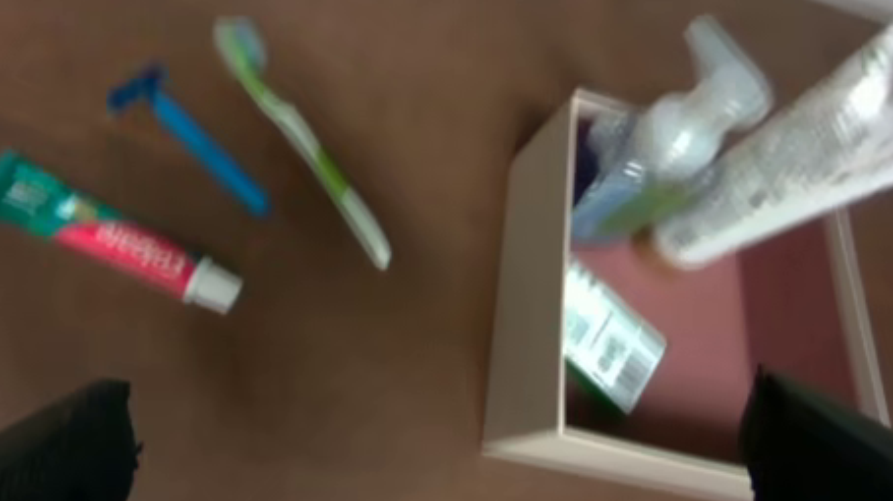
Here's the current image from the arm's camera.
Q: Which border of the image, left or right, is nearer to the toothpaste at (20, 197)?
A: left
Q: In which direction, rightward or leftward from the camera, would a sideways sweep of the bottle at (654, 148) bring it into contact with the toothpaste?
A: leftward
